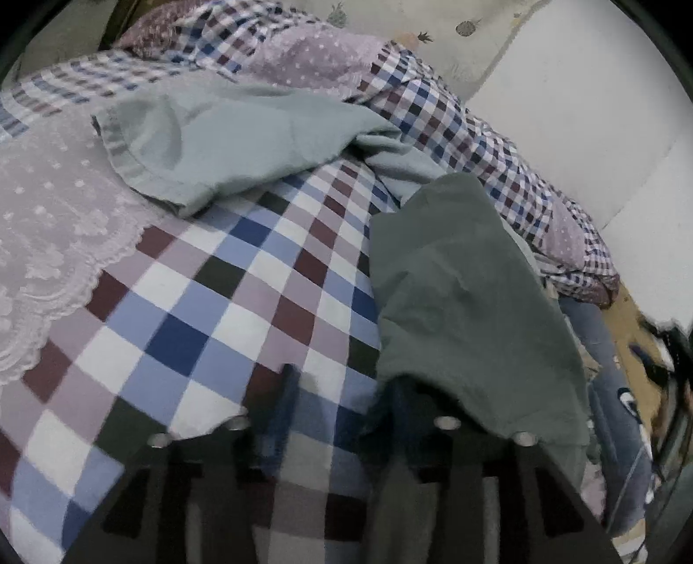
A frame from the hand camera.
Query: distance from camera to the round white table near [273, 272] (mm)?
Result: no round white table visible
Query: Which has the larger depth value, the point at [207, 246] or the point at [204, 128]?
Result: the point at [204, 128]
Query: Can you estimate how far the ridge near [455, 108] is from the point at [259, 86] (mm)?
Result: 409 millimeters
